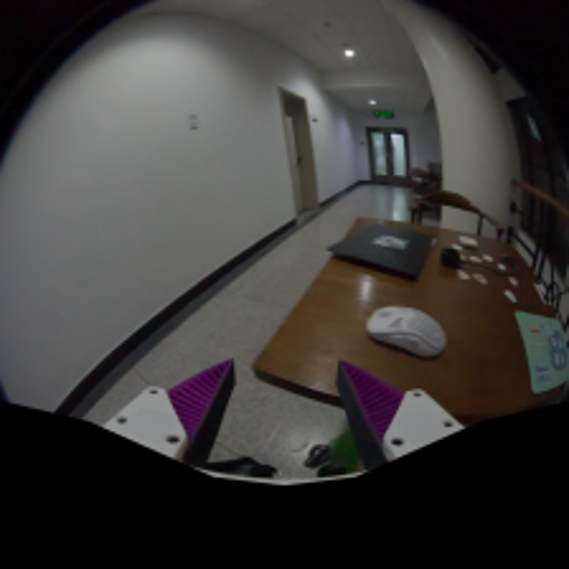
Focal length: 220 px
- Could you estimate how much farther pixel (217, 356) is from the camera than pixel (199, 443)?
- 1270mm
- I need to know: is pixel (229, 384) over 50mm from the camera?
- yep
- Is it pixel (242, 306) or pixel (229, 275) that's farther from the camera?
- pixel (229, 275)
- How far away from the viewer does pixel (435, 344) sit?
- 247mm
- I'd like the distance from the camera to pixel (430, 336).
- 252mm
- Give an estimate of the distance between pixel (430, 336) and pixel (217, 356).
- 1324mm
